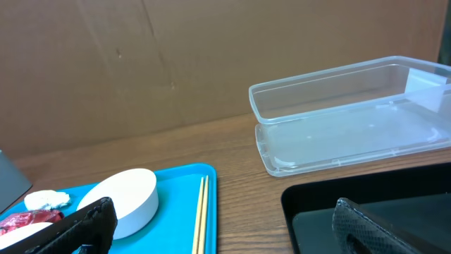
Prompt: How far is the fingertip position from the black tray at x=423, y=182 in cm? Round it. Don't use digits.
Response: Thirty-one centimetres

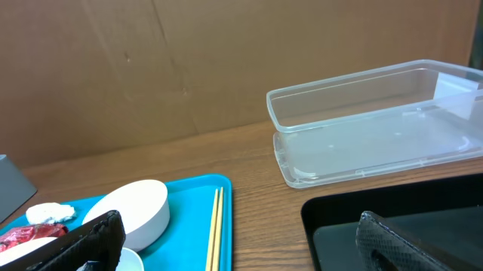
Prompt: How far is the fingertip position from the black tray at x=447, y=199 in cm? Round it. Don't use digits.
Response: Thirty-one centimetres

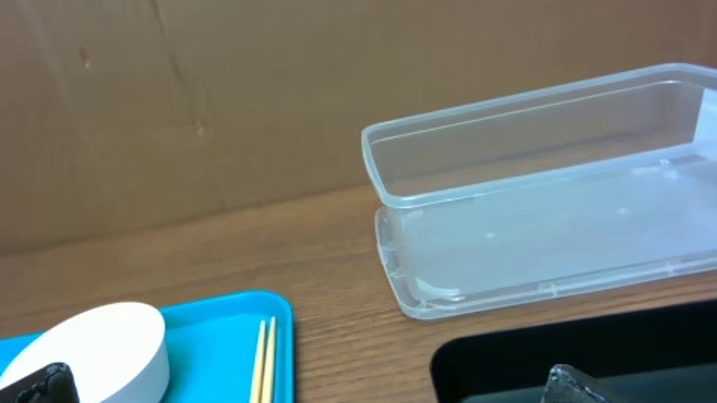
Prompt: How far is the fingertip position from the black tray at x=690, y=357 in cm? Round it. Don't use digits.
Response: Thirty centimetres

